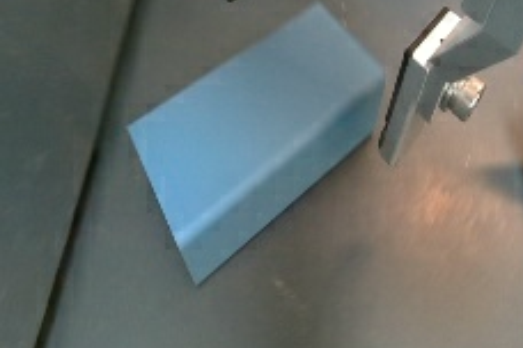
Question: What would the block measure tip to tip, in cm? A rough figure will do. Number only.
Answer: 10

